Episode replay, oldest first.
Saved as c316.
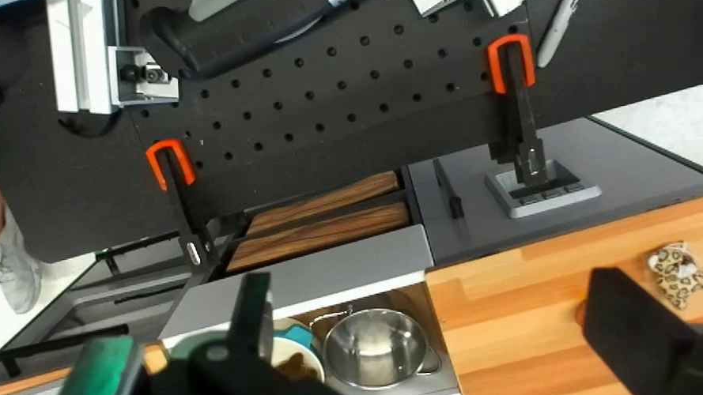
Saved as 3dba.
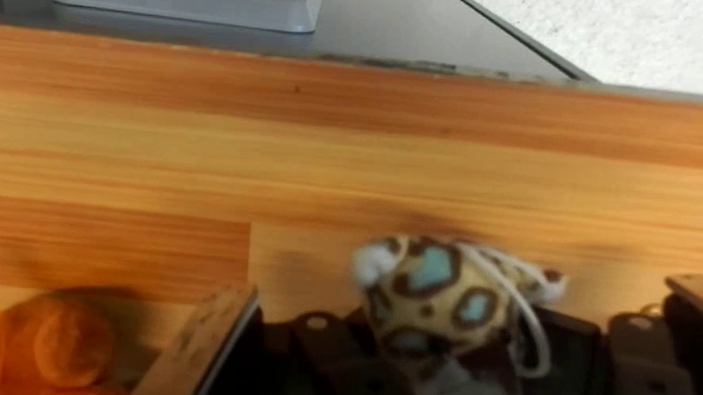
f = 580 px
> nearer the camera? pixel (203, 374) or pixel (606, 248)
pixel (203, 374)
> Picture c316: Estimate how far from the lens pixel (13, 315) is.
1.41 m
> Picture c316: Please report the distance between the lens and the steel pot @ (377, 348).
0.76 m
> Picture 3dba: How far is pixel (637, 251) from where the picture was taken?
0.17 m
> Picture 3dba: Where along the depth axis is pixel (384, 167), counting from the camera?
0.15 m
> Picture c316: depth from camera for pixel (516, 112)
0.46 m
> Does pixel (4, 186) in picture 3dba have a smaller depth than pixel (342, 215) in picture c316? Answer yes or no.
yes
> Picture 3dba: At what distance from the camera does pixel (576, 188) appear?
0.16 m
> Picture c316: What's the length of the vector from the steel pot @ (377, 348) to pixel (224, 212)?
0.34 m
